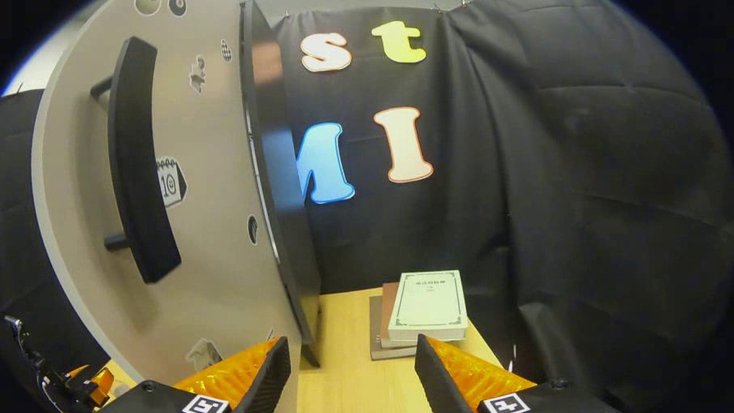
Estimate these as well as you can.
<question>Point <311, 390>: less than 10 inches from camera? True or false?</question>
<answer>false</answer>
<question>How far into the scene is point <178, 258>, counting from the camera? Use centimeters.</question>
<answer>10.3 centimeters</answer>
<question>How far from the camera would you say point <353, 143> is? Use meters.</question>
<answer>0.810 meters</answer>
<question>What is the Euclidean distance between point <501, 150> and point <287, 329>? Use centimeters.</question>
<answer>76.9 centimeters</answer>
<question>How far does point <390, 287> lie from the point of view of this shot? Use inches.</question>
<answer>26.9 inches</answer>
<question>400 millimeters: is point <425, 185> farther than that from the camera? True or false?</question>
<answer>true</answer>
